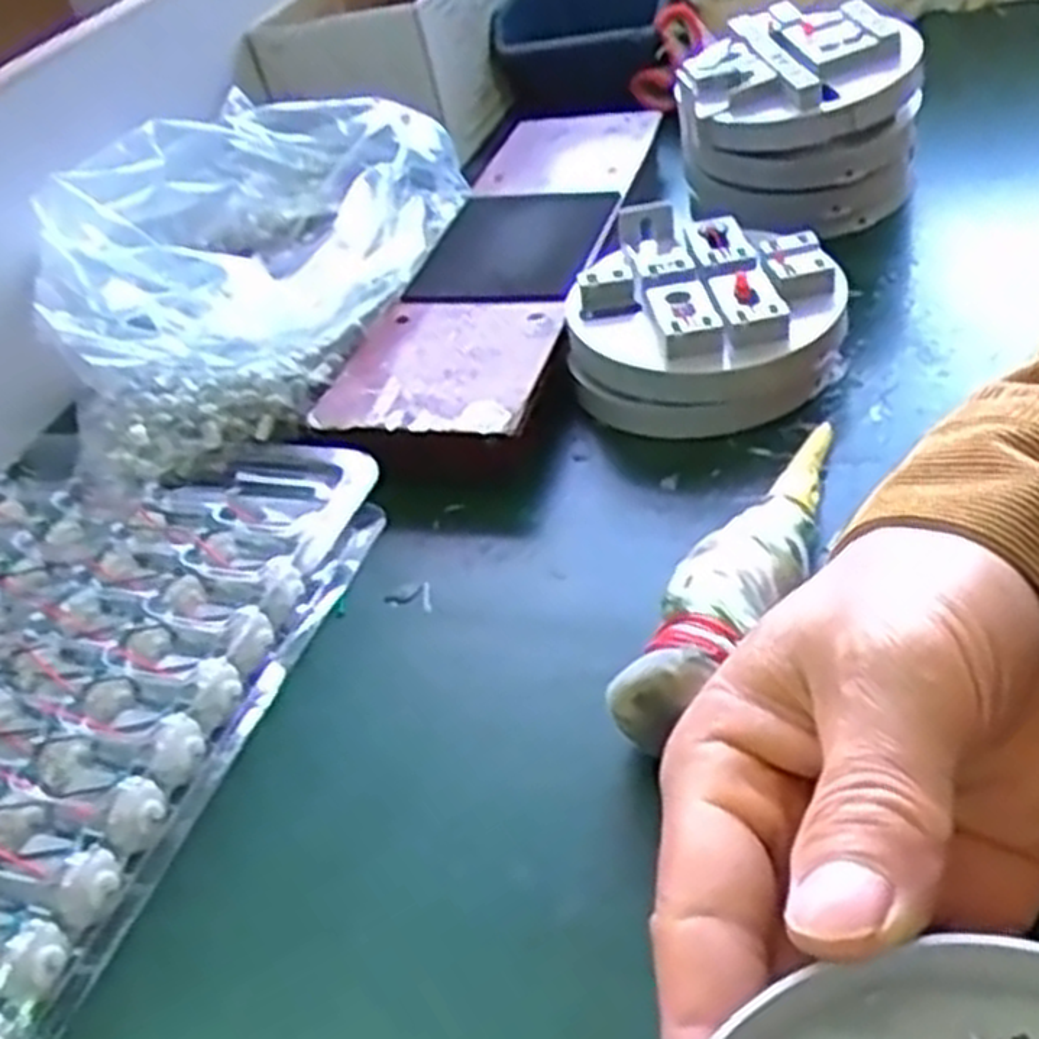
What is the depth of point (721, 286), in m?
0.404
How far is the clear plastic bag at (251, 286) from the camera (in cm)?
49.3
